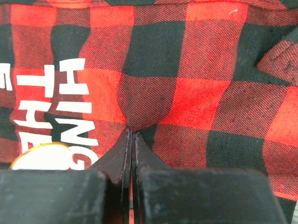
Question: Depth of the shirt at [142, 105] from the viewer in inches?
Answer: 6.0

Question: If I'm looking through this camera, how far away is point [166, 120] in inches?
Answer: 6.2

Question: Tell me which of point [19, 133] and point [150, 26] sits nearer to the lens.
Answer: point [150, 26]

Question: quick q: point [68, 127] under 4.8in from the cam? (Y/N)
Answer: N

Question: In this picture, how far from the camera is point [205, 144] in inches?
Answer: 6.1

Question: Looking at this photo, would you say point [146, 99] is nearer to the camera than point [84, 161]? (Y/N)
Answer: Y

